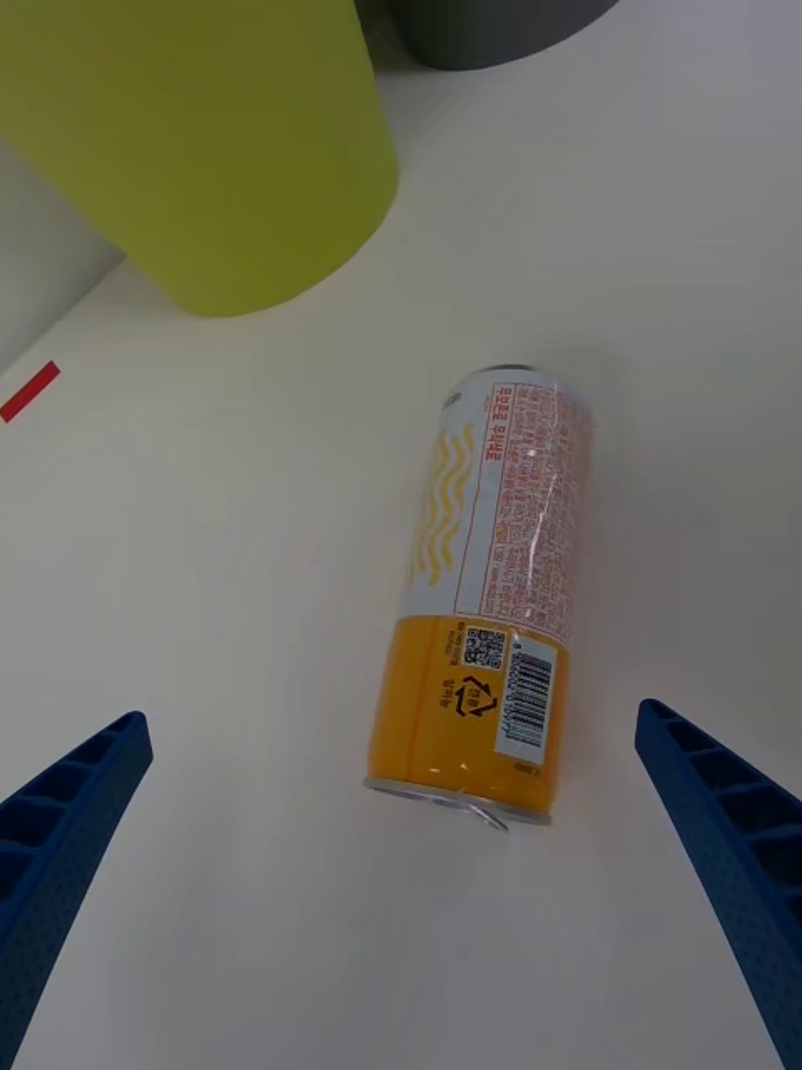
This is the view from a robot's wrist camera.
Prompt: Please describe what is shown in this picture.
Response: The picture shows a close view of a white surface on which several items rest, with parts of a blue gripper visible at the left and right edges.

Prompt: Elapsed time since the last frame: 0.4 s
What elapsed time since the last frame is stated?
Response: 0.4 s

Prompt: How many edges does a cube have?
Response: Twelve edges.

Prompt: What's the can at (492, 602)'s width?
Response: 1.9 inches, roughly.

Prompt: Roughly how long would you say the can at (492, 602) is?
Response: It's 5.2 inches long.

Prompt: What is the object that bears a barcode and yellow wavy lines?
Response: It is a beverage can.

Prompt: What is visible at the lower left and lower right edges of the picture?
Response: Blue gripper fingers.

